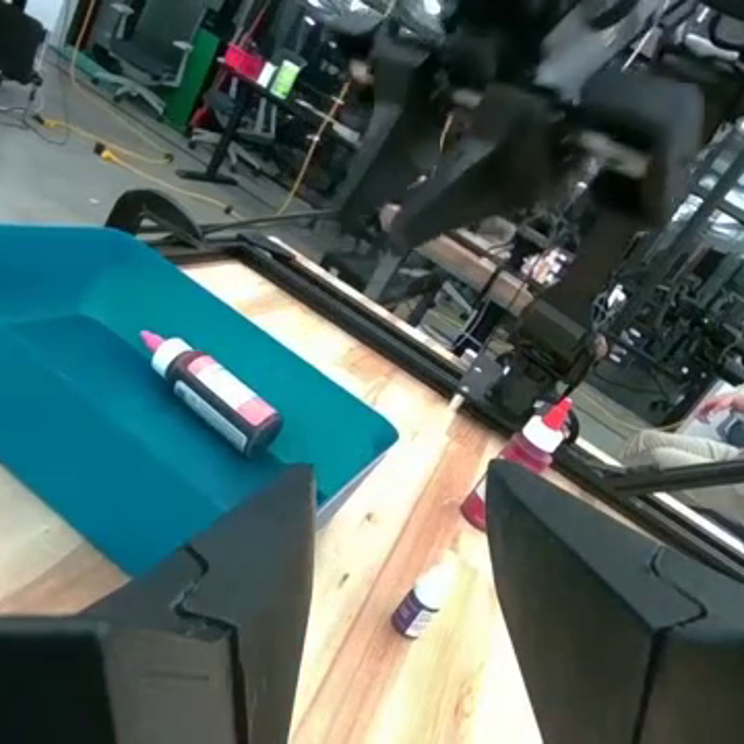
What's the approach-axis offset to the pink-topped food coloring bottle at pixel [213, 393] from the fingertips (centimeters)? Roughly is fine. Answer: roughly 31 cm
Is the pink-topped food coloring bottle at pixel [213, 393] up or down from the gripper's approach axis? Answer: down
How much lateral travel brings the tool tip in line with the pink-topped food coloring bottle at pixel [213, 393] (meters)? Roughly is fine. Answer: left 0.10 m
